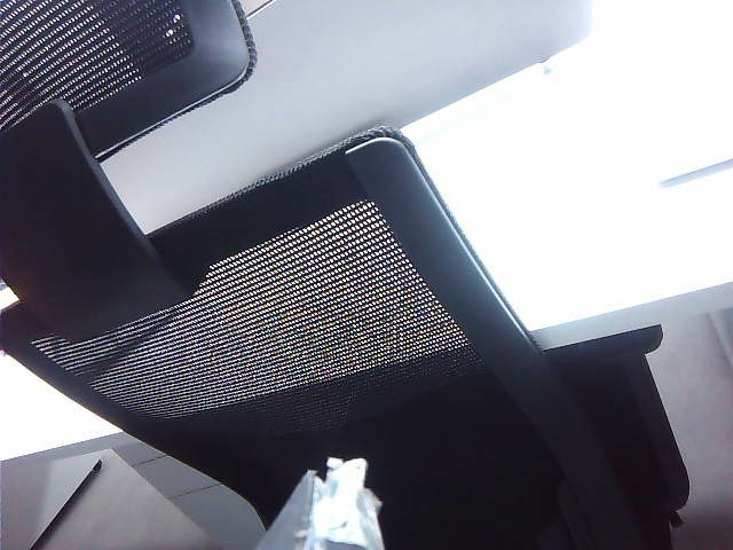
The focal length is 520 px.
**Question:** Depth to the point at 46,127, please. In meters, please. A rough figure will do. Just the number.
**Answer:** 0.29

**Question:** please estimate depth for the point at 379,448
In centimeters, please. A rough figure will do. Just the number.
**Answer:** 54

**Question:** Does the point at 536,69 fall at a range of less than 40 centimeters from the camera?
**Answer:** No

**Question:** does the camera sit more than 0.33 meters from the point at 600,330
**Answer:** Yes

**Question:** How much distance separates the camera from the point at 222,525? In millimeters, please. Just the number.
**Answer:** 1278

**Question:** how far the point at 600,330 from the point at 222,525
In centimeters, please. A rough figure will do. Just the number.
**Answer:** 116

